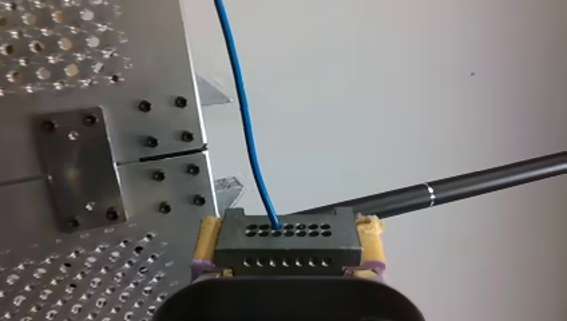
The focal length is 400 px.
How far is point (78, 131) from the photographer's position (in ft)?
1.060

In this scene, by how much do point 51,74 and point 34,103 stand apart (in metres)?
0.027

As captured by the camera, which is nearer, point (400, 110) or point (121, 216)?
point (121, 216)

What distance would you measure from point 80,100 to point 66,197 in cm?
7.9

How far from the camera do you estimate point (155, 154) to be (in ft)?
1.144

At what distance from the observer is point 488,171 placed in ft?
1.660

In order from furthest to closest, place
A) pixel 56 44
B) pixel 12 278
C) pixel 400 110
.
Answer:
pixel 400 110
pixel 12 278
pixel 56 44

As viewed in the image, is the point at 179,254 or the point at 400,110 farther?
the point at 400,110

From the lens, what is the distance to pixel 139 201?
0.352 meters

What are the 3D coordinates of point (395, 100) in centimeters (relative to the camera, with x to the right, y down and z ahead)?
(14.1, -9.1, 51.9)

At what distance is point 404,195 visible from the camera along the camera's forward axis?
0.471m

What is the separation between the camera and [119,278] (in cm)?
36.1

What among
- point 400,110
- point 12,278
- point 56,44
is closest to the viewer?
point 56,44

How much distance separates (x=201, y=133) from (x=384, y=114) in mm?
261

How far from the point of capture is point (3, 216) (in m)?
0.323

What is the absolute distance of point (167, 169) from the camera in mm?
354

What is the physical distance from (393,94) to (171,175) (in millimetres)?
305

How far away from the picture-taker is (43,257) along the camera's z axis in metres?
0.338

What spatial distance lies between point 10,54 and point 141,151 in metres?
0.118

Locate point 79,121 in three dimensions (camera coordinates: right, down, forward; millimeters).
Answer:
(-164, -40, 322)

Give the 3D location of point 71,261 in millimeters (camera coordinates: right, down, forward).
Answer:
(-182, 77, 345)

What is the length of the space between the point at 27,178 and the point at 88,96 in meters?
0.082
